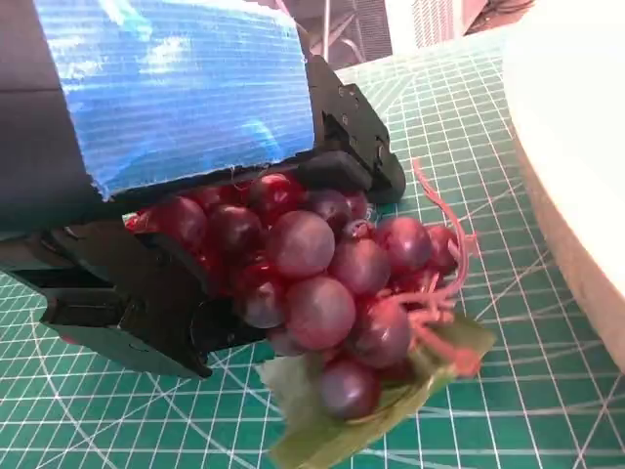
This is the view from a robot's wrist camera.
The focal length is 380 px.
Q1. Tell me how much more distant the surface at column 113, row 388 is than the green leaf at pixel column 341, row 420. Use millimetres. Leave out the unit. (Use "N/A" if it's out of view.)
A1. 56

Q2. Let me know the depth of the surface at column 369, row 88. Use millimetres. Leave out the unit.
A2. 283

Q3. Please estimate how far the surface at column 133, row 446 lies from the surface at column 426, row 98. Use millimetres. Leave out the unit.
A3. 241

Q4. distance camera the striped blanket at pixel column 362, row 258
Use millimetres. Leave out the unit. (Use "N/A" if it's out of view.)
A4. N/A

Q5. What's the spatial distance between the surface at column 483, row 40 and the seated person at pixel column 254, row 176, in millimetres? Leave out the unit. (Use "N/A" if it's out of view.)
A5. N/A

